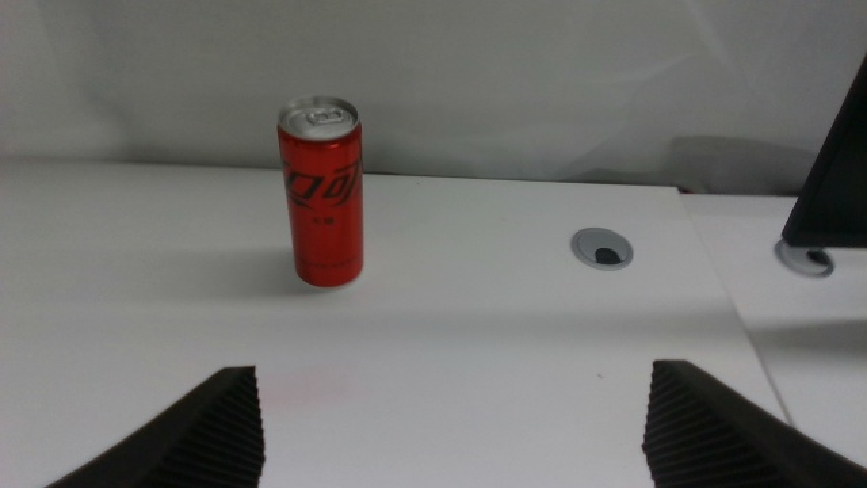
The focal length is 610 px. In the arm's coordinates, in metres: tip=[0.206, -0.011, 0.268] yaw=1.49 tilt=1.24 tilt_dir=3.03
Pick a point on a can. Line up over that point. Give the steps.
Can: at (323, 193)
Going straight down, the gripper lands: below the picture
Gap right in the picture ~ -0.072 m
Gap up in the picture ~ 0.281 m
Picture right, in the arm's axes = (cos(yaw), sin(yaw)) = (cos(1.49), sin(1.49)) = (0.081, 0.997)
Picture up, in the arm's axes = (-sin(yaw), cos(yaw)) = (-0.997, 0.081)
Move = gap right * picture right + gap up * picture up = -0.072 * (0.081, 0.997) + 0.281 * (-0.997, 0.081) = (-0.286, -0.049) m
Goal = tip + move = (0.206, -0.011) + (-0.286, -0.049) = (-0.080, -0.060) m
Distance to move = sqrt((-0.286)**2 + (-0.049)**2) = 0.290 m
Lined up already (within 0.02 m)? 0.290 >= 0.02, so no
